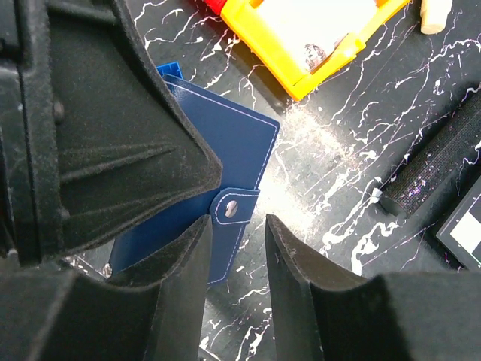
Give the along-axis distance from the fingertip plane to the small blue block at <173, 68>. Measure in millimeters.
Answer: 181
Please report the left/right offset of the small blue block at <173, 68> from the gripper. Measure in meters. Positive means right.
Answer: -0.063
